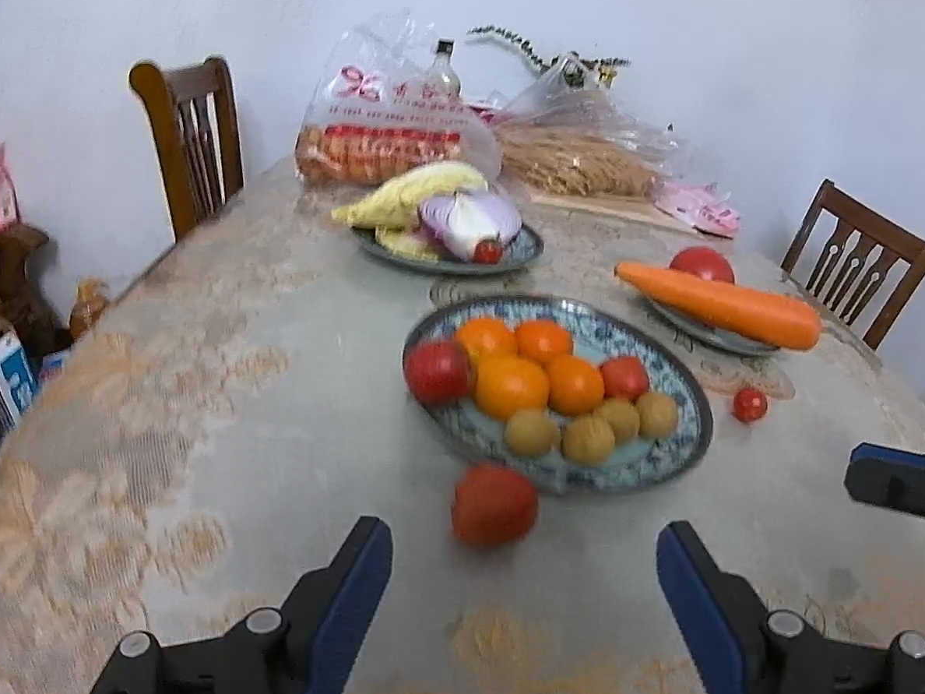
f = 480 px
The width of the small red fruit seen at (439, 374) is 30 millimeters.
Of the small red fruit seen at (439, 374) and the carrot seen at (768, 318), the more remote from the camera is the carrot.
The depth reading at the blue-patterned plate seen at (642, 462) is 233 millimeters.
